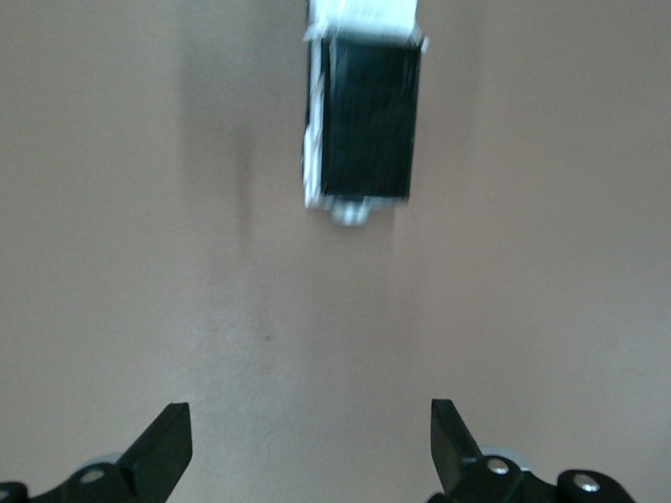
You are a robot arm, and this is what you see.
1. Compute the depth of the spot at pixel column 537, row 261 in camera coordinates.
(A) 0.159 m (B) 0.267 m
(B) 0.267 m
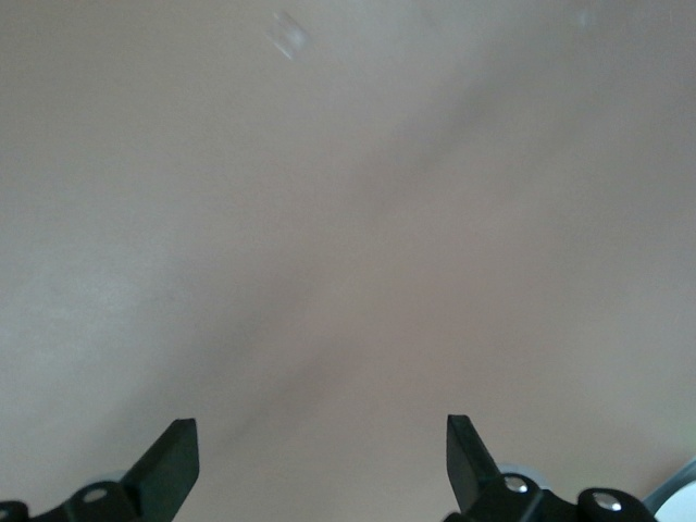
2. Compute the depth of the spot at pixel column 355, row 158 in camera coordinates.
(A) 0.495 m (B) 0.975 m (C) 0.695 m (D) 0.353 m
(D) 0.353 m
